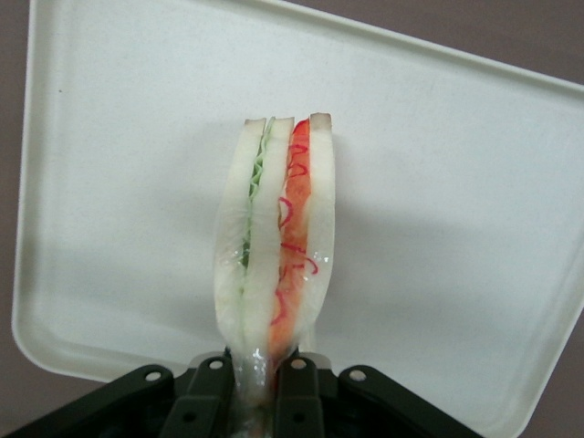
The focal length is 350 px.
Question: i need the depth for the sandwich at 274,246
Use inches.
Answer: 5.7 inches.

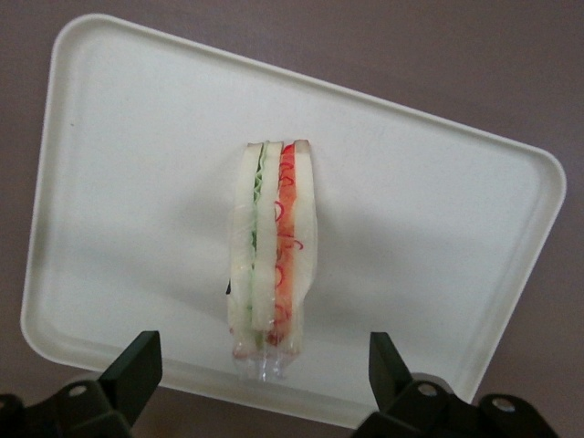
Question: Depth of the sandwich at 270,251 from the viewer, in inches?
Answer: 8.1 inches.

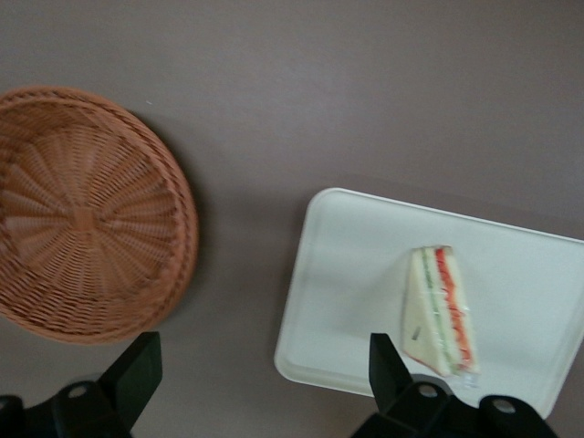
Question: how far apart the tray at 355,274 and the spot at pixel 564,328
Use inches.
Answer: 11.1 inches.

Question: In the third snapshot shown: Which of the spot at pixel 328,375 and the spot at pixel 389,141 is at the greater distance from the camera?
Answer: The spot at pixel 328,375.

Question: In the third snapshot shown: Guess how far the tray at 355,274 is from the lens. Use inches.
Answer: 17.6 inches.

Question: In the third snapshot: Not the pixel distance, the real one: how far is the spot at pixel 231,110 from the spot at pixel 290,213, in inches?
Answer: 5.4 inches.

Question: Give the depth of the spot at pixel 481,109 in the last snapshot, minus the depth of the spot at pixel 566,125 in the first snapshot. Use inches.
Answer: 6.9 inches.

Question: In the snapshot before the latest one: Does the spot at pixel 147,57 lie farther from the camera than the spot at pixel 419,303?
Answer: No.

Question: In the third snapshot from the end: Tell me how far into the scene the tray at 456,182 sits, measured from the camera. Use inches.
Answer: 9.1 inches.

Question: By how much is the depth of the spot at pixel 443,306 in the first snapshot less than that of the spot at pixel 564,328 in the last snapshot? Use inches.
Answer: 7.9 inches.

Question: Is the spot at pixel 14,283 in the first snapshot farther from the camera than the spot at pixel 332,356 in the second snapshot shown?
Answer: No.

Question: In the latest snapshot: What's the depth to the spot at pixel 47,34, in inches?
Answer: 15.7 inches.

